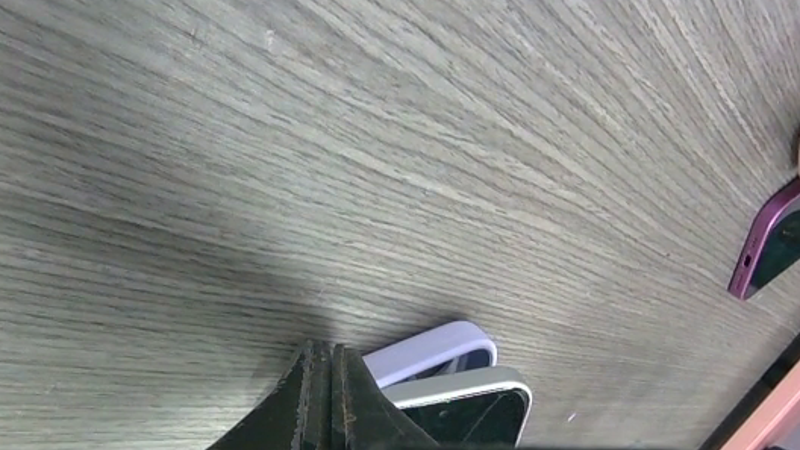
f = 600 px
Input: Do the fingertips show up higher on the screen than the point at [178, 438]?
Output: yes
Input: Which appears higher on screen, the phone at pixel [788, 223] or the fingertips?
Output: the phone at pixel [788, 223]
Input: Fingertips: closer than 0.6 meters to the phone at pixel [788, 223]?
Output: yes
